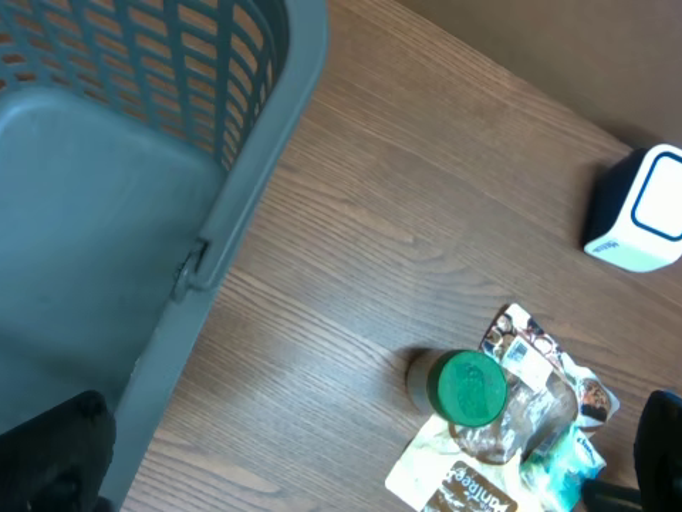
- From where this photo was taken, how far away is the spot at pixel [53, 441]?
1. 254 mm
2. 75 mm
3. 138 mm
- 2
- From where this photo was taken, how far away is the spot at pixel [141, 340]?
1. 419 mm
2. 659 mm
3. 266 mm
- 1
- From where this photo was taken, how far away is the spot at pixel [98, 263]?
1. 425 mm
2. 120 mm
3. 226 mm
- 1
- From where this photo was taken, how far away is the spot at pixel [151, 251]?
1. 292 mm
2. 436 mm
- 2
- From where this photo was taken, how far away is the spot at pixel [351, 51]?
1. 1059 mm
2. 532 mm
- 2
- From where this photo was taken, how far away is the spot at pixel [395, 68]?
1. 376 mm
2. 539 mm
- 2
